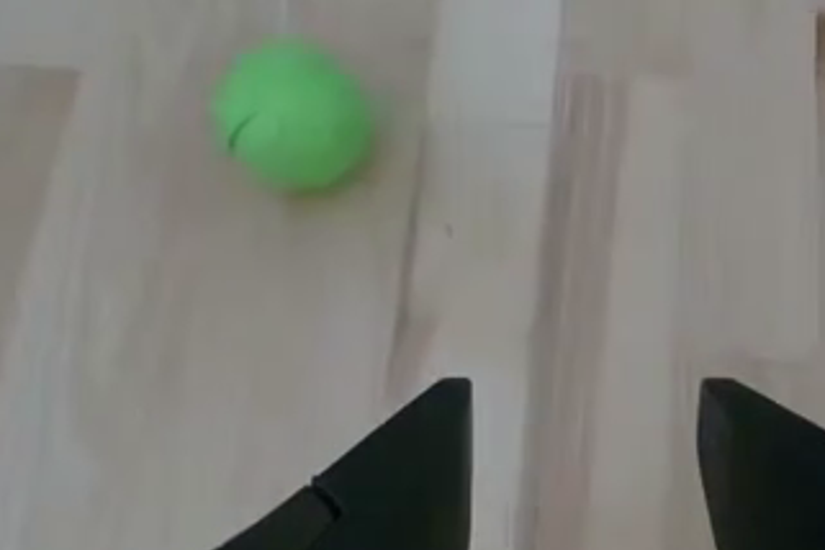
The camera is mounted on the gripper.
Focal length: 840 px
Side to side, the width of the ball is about 51 mm.
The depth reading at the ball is 267 mm.
